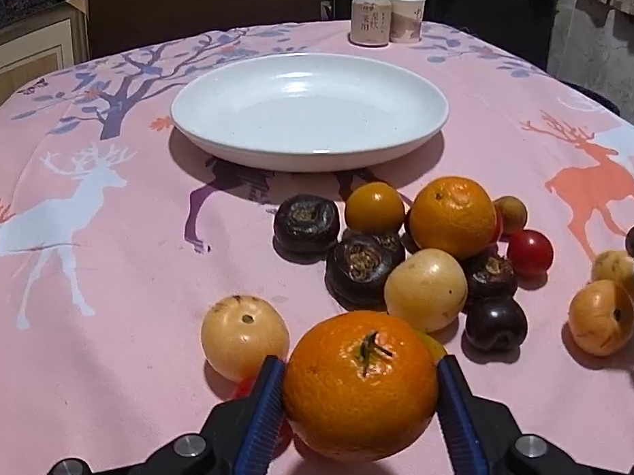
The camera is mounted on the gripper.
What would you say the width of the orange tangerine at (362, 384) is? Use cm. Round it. Best guess: 4 cm.
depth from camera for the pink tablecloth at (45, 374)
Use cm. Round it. That's 17 cm.
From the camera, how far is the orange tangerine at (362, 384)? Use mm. 102 mm, roughly.
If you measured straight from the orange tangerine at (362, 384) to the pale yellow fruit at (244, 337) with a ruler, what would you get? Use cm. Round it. 9 cm or so.
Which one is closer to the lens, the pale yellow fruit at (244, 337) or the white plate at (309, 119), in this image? The nearer one is the pale yellow fruit.
